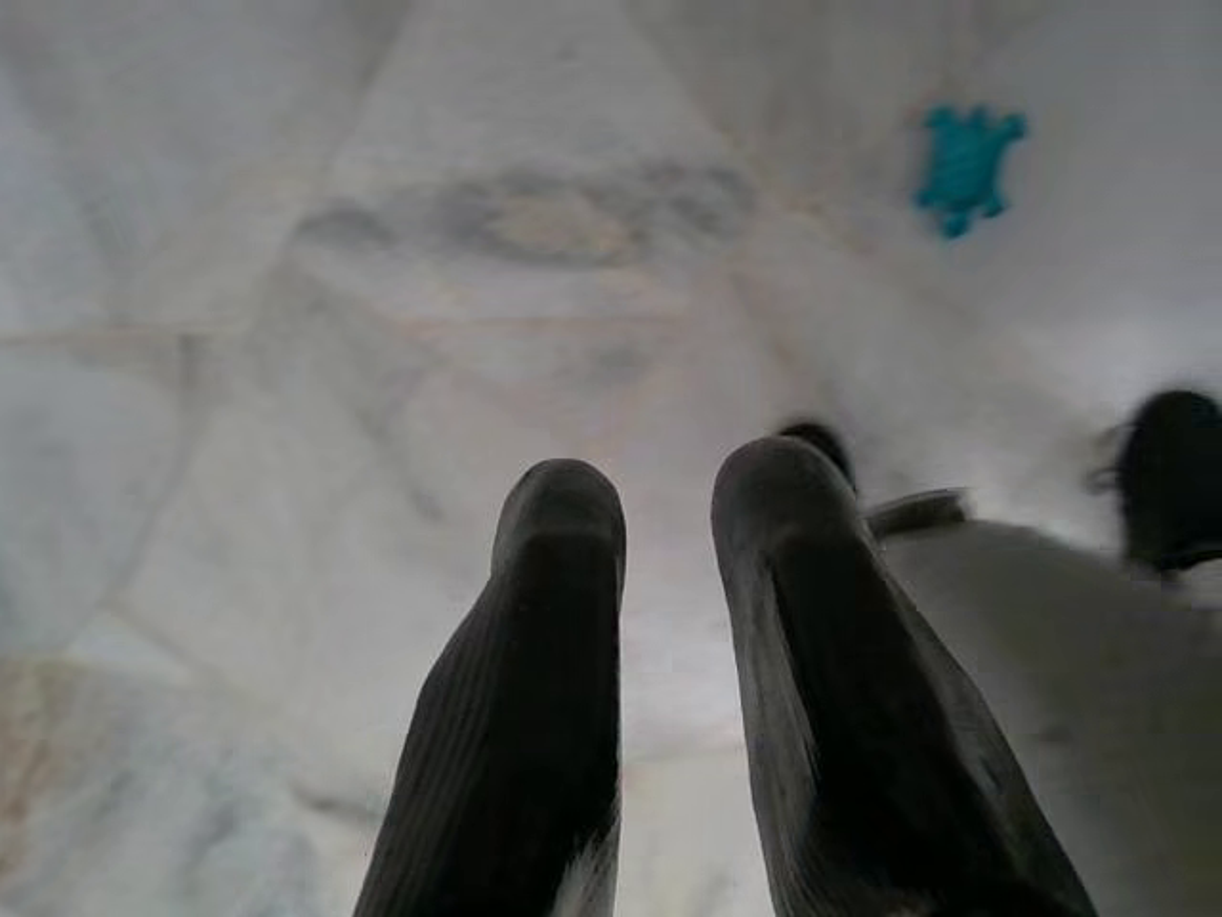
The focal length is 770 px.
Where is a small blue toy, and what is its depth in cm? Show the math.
Pixel: (965, 163)
Opposite edges: (961, 235), (977, 106)
Span in pixels = √((977 − 961)² + (235 − 106)²) = 130 px
Physical span ≈ 9.1 cm
Distance = focal length × physical span ÷ span in pixels = 770 × 9.1 ÷ 130 = 53.9 cm
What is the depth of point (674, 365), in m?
0.616
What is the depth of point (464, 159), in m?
0.618
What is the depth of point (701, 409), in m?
0.618
